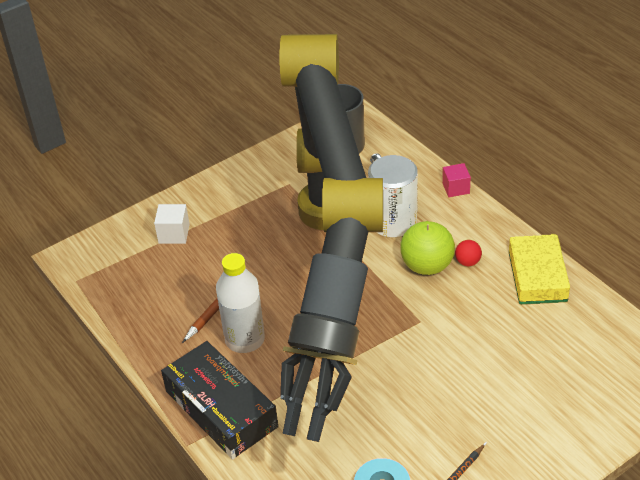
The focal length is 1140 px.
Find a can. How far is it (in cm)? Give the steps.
Position in the image: (397, 193)
Edges: (393, 155), (393, 236)
Size in the image = 236 - 155 = 81 px
True size: about 12.4 cm
Distance = focal length * true size / size in the image = 1140 * 12.4 / 81 = 174.5 cm
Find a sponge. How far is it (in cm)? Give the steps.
Position in the image: (538, 269)
Edges: (513, 274), (564, 264)
Size in the image = sqrt((564 - 513)^2 + (274 - 264)^2) = 52 px
True size: about 7.6 cm
Distance = focal length * true size / size in the image = 1140 * 7.6 / 52 = 166.6 cm
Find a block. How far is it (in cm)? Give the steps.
Position in the image: (172, 223)
Edges: (172, 204), (172, 242)
Size in the image = 242 - 204 = 38 px
True size: about 5.9 cm
Distance = focal length * true size / size in the image = 1140 * 5.9 / 38 = 177.0 cm
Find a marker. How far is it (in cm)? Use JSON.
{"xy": [203, 319], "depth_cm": 163.2}
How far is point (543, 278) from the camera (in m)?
1.628
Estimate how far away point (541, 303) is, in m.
1.636
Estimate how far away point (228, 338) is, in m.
1.589
